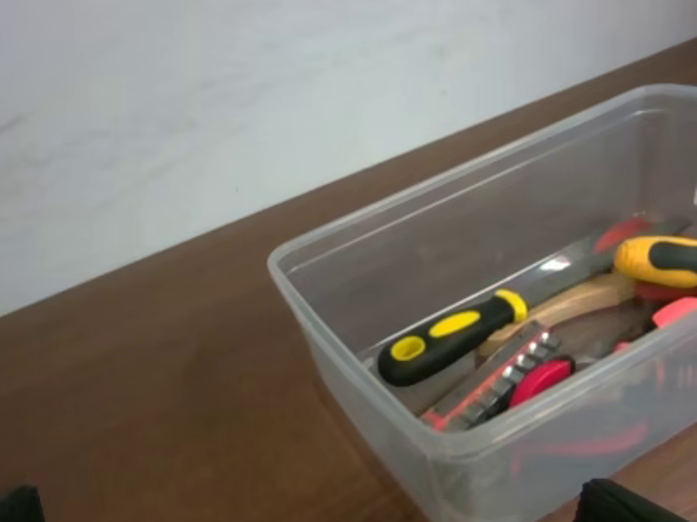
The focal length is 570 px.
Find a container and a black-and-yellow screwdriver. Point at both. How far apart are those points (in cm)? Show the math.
Container: pixel (668, 153), depth ≈ 40.1 cm
Black-and-yellow screwdriver: pixel (671, 261), depth ≈ 33.6 cm
Offset across the image ≈ 9.2 cm
Depth offset = 40.1 - 33.6 = 6.5 cm
Distance = sqrt(offset across the image^2 + depth offset^2) = sqrt(9.2^2 + 6.5^2) = 11.3 cm
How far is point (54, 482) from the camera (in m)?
0.370
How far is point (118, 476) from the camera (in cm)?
36.0
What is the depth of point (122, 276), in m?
0.590
